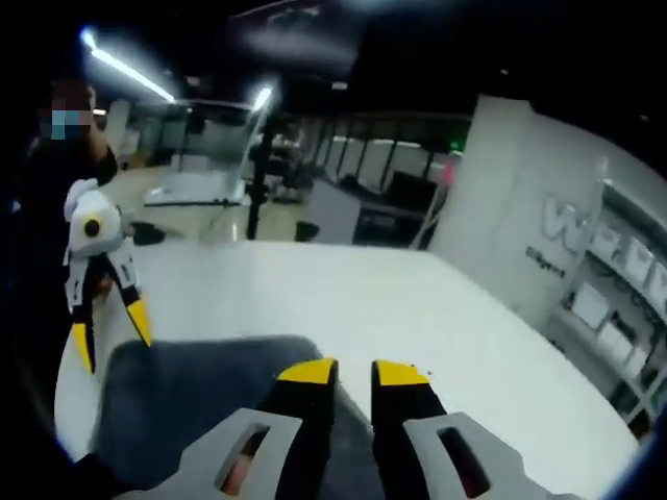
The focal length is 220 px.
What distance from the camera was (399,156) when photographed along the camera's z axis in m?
3.801

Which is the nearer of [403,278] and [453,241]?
[403,278]

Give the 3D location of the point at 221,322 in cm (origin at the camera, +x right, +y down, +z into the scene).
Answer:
(-19.9, 9.8, 29.7)

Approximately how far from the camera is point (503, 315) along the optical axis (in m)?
0.616

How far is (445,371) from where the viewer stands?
0.336 m

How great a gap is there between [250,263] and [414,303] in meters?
0.408

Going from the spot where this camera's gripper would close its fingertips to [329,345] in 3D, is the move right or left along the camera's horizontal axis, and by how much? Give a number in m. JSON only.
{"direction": "left", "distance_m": 0.040}

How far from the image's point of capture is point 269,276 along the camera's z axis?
455mm

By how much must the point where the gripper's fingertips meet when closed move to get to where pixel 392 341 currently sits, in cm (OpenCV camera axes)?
(7.0, 9.4, 25.5)

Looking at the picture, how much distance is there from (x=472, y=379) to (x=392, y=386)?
0.377m

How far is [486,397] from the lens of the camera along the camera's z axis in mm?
284

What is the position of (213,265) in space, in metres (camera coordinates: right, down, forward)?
(-0.295, 0.011, 0.418)

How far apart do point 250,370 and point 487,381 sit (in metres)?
0.419

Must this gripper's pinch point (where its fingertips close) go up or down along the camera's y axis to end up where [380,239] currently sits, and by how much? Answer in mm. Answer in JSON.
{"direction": "up", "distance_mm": 283}

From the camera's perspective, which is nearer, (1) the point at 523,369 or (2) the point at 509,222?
(1) the point at 523,369

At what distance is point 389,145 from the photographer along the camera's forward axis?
13.039 feet

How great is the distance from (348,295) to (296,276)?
12.5 cm

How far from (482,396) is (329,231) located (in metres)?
2.286

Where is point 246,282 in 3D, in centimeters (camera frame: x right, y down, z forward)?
(-20.3, 4.5, 40.8)

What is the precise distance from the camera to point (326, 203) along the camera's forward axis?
8.194 ft

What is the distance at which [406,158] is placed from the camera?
3671 mm

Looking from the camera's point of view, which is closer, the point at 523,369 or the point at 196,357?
the point at 196,357

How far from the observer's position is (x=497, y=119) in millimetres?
1709

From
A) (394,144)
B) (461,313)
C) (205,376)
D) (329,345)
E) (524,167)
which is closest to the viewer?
(205,376)

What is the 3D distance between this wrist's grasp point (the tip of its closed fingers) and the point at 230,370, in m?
0.211

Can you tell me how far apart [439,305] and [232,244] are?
577 mm

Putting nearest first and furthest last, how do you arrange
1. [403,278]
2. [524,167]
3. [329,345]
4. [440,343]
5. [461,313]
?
[329,345]
[440,343]
[461,313]
[403,278]
[524,167]
